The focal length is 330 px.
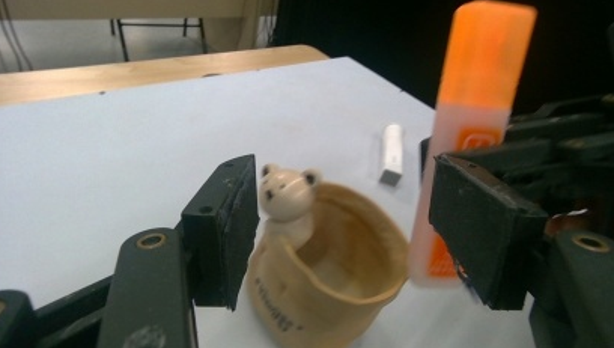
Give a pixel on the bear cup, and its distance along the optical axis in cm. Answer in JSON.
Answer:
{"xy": [331, 271], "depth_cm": 22.4}

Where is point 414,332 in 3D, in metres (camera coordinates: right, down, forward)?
(0.073, 0.107, 0.219)

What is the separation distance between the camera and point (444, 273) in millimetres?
135

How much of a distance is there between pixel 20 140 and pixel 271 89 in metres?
0.263

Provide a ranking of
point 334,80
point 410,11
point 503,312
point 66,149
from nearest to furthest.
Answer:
point 503,312 → point 66,149 → point 334,80 → point 410,11

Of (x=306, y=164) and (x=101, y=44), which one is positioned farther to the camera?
(x=101, y=44)

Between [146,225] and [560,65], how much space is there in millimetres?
1075

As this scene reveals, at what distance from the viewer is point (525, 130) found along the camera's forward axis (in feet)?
0.489

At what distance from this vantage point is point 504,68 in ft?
0.387

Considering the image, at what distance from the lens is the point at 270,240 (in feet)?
0.535

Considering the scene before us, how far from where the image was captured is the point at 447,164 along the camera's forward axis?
82mm

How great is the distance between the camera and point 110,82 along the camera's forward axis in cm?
39.5

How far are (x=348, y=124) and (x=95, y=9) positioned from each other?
53.66 inches

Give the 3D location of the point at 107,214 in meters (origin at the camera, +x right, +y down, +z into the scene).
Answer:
(-0.143, 0.029, 0.235)

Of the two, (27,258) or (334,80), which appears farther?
(334,80)

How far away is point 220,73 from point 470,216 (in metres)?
0.462

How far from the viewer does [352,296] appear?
0.216 m

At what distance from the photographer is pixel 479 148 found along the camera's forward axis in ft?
0.400
